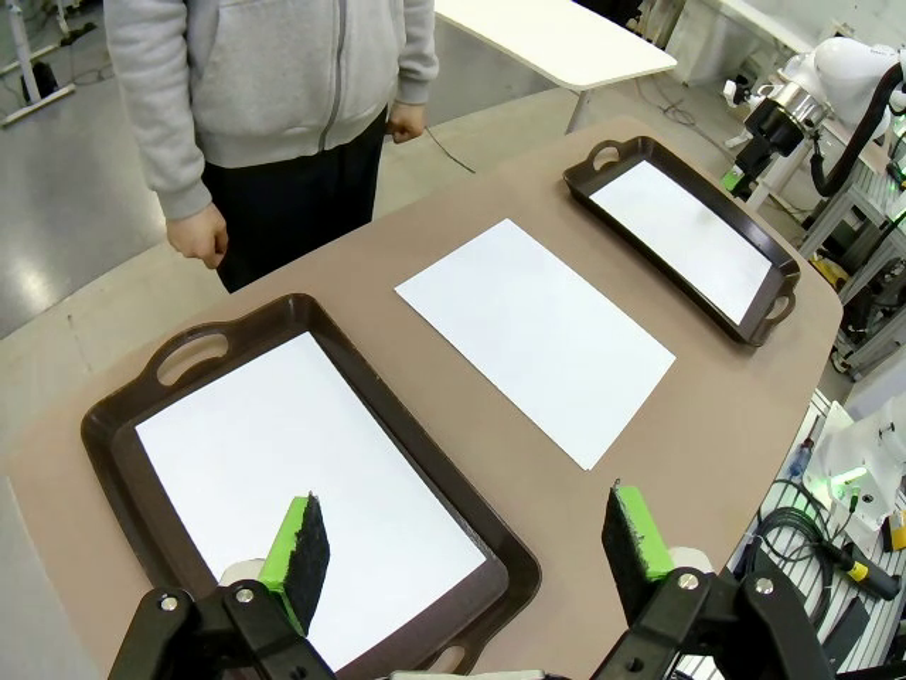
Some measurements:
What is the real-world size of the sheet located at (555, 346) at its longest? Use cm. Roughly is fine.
Approx. 30 centimetres.
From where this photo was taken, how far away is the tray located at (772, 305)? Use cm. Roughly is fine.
Approx. 70 centimetres.
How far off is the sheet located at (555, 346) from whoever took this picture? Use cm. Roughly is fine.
Approx. 59 centimetres.
